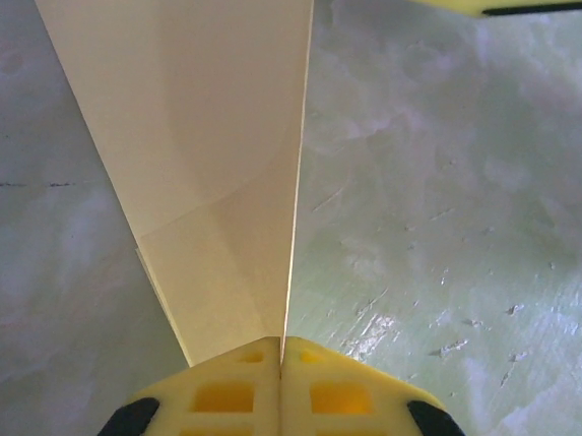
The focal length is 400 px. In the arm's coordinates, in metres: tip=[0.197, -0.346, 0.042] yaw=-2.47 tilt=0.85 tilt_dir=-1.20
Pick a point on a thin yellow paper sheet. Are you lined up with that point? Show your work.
Thin yellow paper sheet: at (185, 57)
Where the gripper would land if it went straight down: (260, 333)
Error right in the image: about -0.027 m
Error up in the image: about 0.083 m
Image right, in the arm's axes = (cos(yaw), sin(yaw)) = (cos(-2.47), sin(-2.47)) = (-0.783, -0.622)
Image up, in the arm's axes = (-sin(yaw), cos(yaw)) = (0.622, -0.783)
Move = error right * image right + error up * image up = -0.027 * (-0.783, -0.622) + 0.083 * (0.622, -0.783) = (0.073, -0.048) m
New position = tip + move = (0.197, -0.346) + (0.073, -0.048) = (0.270, -0.394) m
Distance to move = sqrt(0.073^2 + (-0.048)^2) = 0.087 m
Lined up (within 0.02 m)? 0.087 >= 0.02, so no
